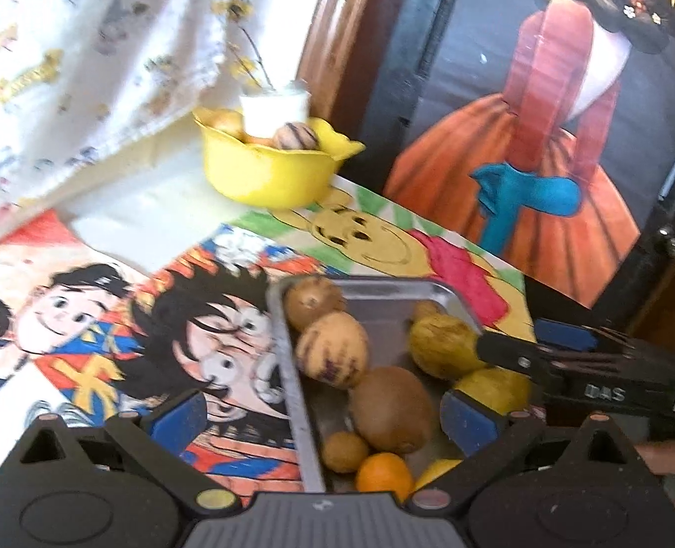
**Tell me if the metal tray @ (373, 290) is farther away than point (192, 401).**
Yep.

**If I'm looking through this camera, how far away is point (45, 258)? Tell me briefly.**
It's about 10.6 inches away.

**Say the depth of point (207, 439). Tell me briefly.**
That's 7.9 inches.

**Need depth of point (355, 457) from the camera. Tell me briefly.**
I'd estimate 7.9 inches.

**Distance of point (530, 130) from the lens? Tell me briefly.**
Depth: 25.6 inches.

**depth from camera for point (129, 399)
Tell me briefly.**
Depth: 7.8 inches.

